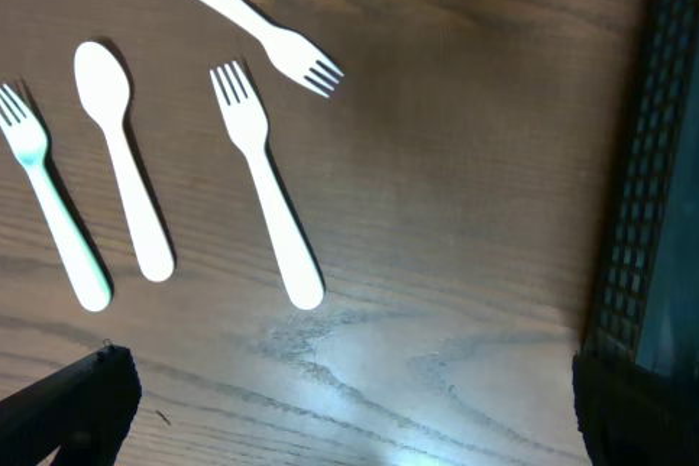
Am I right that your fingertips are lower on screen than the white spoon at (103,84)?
Yep

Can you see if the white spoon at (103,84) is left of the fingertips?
Yep

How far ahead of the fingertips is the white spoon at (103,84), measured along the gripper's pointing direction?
Roughly 24.2 centimeters

